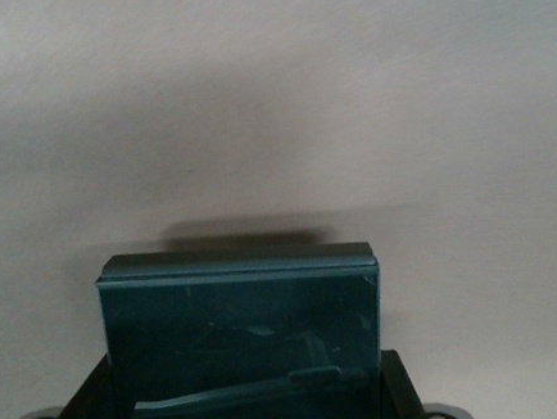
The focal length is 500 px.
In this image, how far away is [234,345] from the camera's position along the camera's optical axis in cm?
13.0

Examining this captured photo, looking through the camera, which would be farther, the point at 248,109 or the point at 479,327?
the point at 479,327

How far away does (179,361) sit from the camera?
0.13 meters

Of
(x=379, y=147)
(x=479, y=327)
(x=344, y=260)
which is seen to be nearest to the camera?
(x=344, y=260)

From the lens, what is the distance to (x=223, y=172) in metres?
0.15

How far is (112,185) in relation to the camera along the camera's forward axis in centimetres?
14.9

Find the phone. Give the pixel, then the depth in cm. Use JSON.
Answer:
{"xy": [241, 372], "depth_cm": 13.3}

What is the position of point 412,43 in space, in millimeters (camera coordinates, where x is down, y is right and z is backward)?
(-47, 38, -139)

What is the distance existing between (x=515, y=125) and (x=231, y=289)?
3.85 inches

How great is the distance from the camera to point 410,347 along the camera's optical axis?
174 mm

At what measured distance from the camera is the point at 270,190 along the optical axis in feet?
0.50

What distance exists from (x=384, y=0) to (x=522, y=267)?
0.10 meters

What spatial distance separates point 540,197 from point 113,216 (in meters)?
0.13

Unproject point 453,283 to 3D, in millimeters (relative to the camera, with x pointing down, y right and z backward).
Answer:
(25, 58, -166)

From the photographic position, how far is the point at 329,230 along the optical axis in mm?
157

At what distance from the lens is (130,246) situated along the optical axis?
15.6 cm

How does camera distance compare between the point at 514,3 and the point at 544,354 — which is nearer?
the point at 514,3
